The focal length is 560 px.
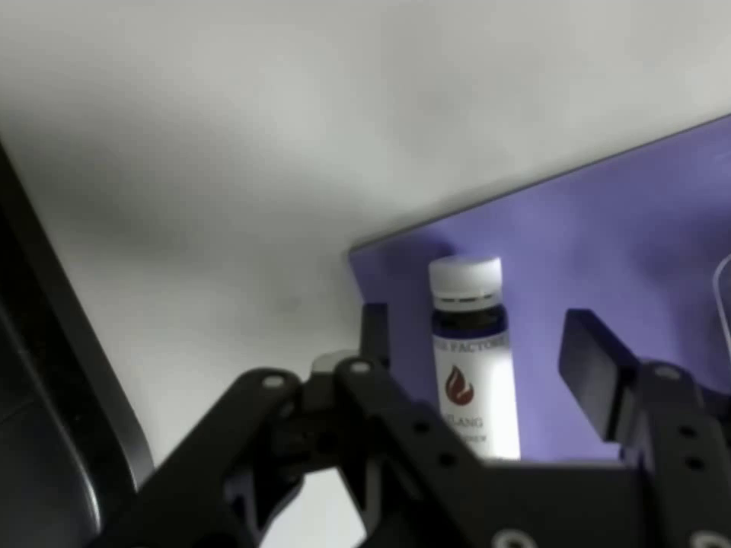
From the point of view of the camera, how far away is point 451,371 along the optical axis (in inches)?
6.26

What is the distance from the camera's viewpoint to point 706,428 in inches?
3.76

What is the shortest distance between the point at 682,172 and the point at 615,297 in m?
0.04

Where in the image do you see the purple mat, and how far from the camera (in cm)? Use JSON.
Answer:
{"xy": [619, 244], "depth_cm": 17.6}

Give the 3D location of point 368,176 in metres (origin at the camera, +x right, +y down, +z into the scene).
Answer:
(0.001, -0.030, 0.173)

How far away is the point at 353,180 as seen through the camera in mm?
174

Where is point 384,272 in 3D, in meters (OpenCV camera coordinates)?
(0.006, 0.000, 0.177)

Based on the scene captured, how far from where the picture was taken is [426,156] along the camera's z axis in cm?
17.2

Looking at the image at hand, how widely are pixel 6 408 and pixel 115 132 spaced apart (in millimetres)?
86

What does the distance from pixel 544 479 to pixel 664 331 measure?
112 millimetres

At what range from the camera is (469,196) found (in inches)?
6.86

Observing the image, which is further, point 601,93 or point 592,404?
point 601,93

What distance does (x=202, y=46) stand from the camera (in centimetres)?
16.8

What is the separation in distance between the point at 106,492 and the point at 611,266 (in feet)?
0.57

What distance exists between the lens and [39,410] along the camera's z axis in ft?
0.56

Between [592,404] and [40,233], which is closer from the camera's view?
[592,404]

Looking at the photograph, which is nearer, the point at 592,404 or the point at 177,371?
the point at 592,404

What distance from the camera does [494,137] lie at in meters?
0.17

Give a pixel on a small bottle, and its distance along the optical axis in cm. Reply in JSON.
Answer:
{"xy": [477, 392], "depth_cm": 15.8}
